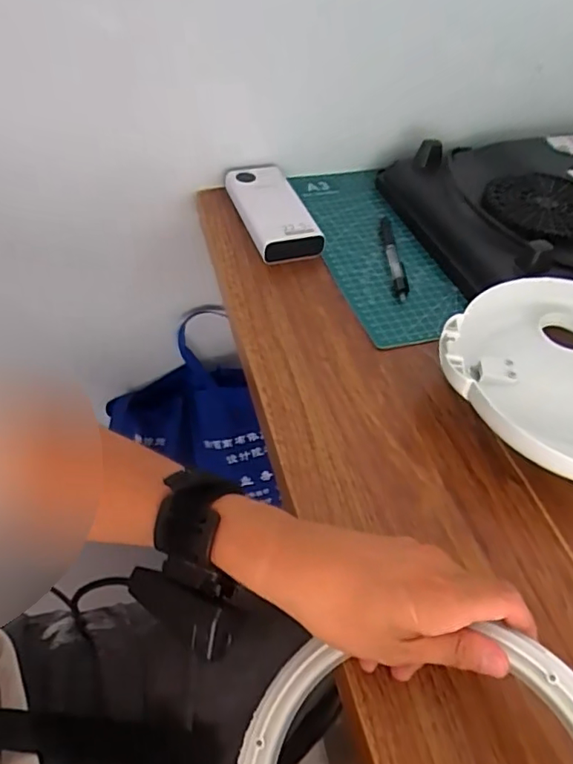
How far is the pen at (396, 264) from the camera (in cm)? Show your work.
Edge pixels: (383, 216), (403, 301)
True span across the line of sight ≈ 8.9 cm
Span in pixels = √((403 − 383)² + (301 − 216)²) = 87 px
Focal length ≈ 560 px
Distance from the camera = focal length × true span ÷ span in pixels = 560 × 8.9 ÷ 87 = 57.3 cm
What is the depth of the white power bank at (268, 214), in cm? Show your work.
Edge pixels: (251, 167), (300, 259)
True span across the line of sight ≈ 11.1 cm
Span in pixels = √((300 − 251)² + (259 − 167)²) = 104 px
Distance from the camera = focal length × true span ÷ span in pixels = 560 × 11.1 ÷ 104 = 59.8 cm
